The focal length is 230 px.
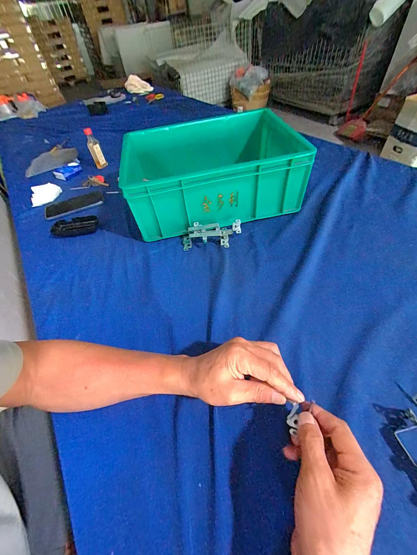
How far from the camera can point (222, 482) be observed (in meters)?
0.275

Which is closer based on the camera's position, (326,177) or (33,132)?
(326,177)

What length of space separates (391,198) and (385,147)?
5.056ft

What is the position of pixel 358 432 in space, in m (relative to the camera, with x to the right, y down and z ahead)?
(0.184, 0.190, 0.284)

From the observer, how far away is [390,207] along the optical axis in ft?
1.765

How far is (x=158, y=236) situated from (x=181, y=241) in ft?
0.187

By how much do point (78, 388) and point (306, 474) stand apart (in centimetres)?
27.5

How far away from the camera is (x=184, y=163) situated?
0.711 metres

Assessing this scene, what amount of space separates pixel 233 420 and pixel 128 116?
4.760 ft

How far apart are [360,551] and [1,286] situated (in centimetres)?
119.3

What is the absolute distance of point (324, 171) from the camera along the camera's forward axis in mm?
660

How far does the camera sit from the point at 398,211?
0.523 metres

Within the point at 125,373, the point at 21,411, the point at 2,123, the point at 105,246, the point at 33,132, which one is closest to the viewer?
the point at 125,373

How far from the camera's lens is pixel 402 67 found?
1.855 m

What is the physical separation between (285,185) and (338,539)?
0.531 metres

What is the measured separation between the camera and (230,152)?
711 millimetres

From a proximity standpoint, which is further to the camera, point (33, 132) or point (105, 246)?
point (33, 132)

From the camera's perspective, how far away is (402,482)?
25.2cm

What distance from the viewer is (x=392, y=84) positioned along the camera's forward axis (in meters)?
1.950

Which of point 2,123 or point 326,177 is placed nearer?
point 326,177

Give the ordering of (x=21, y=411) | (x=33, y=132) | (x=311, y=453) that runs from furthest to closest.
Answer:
(x=33, y=132)
(x=21, y=411)
(x=311, y=453)

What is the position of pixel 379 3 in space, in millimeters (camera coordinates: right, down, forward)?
(1270, -2042, 1724)

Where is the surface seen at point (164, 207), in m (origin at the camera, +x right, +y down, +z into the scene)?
(-0.094, -0.149, 0.494)
